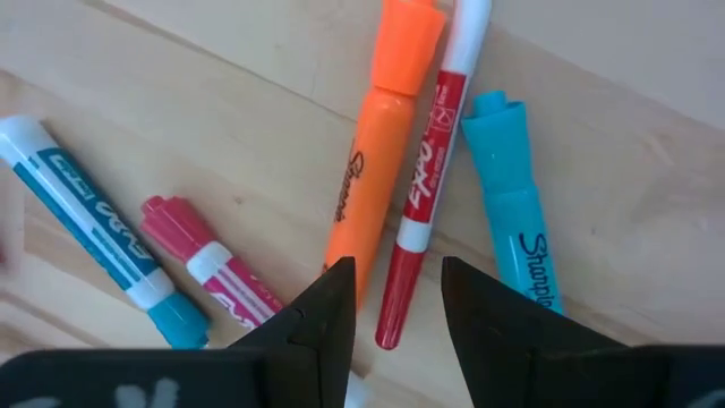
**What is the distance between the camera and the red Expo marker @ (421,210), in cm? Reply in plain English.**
Looking through the camera, the red Expo marker @ (421,210) is about 12.1 centimetres away.

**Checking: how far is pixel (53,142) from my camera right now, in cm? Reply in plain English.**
Pixel (53,142) has a depth from the camera of 15.3 centimetres.

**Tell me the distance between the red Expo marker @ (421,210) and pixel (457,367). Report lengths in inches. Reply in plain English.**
In the real scene, the red Expo marker @ (421,210) and pixel (457,367) are separated by 3.0 inches, point to point.

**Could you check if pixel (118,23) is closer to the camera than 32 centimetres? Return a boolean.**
True

